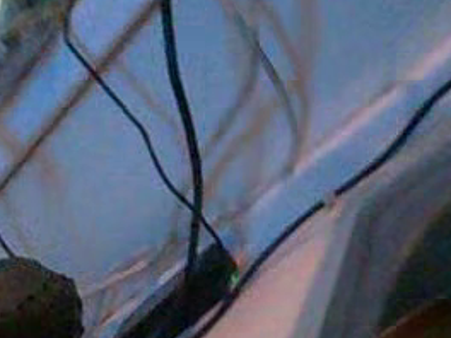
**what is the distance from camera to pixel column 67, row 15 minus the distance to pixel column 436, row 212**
13.7 centimetres behind.

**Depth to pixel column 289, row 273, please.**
Maybe 46.9 centimetres.

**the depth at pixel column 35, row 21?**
Pixel column 35, row 21 sits about 51.3 centimetres away.

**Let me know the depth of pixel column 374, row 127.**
It's about 49.3 centimetres away.

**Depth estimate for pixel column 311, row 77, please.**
Close to 49.8 centimetres.

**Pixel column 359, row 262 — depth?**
Roughly 39.5 centimetres from the viewpoint.

